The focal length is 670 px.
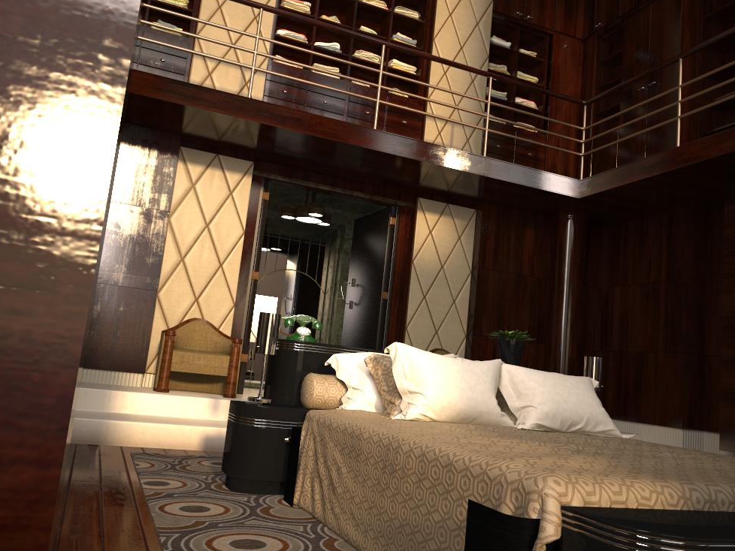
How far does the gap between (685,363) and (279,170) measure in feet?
12.1

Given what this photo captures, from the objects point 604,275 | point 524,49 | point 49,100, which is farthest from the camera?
point 524,49

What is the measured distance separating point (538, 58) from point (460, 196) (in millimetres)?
1921

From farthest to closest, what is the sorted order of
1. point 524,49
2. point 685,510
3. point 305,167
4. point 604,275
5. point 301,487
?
point 524,49 > point 604,275 > point 305,167 > point 301,487 > point 685,510

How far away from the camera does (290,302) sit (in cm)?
739

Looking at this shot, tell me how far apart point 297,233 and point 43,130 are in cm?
692

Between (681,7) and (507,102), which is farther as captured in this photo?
(507,102)

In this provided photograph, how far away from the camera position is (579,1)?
6.93 metres

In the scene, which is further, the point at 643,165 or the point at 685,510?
the point at 643,165

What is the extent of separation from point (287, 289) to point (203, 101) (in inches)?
124

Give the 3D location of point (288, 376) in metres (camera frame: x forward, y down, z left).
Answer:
(3.09, 0.47, 0.37)

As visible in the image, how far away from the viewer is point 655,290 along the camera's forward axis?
228 inches

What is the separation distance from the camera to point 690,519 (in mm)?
1292

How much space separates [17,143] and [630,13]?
6.80 m

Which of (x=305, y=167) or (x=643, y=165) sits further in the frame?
(x=305, y=167)

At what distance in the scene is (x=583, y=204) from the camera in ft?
19.2

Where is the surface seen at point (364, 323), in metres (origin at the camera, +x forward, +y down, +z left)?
(6.12, 0.44, 0.02)

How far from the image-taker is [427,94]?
6.10 meters

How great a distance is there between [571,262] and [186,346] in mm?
3380

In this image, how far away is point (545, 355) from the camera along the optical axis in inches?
235

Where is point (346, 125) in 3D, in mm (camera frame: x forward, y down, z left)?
(4936, -1112, 154)

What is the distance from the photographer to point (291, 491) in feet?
8.52

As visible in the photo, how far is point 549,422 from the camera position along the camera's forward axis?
2673 mm
